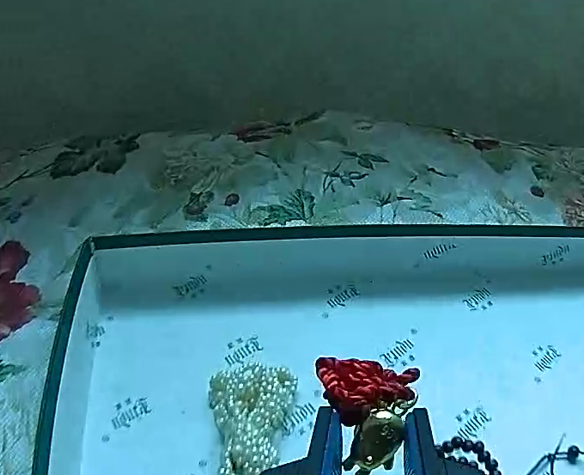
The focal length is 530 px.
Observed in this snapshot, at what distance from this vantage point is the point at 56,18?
1.246ft

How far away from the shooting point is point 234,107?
43.9 cm

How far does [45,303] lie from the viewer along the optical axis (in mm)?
276

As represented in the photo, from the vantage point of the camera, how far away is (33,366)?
23.4cm

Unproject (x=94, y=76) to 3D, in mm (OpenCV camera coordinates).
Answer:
(-168, -137, 409)

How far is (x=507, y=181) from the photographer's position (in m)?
0.375

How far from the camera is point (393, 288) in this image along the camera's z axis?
274mm

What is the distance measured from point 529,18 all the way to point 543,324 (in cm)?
31.0

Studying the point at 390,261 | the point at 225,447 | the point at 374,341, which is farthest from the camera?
the point at 390,261

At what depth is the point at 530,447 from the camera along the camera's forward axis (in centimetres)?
20.4

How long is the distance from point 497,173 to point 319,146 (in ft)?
0.447

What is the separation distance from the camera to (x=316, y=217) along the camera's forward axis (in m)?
0.319

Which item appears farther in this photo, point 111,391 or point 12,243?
point 12,243

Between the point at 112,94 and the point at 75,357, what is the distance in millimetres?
268

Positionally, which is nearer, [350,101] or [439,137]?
[439,137]

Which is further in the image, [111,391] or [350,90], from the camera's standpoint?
[350,90]

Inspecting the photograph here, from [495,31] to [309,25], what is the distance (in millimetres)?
167

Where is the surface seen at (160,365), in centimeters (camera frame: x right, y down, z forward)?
(-6.2, 5.7, 23.5)

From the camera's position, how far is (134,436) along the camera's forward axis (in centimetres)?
20.7

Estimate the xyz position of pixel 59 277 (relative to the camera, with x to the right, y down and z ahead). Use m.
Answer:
(-0.140, 0.021, 0.296)

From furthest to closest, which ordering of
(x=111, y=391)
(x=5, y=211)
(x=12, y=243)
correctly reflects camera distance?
(x=5, y=211)
(x=12, y=243)
(x=111, y=391)

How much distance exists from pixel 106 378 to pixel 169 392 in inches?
1.27

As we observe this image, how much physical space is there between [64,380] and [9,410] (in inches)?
1.87
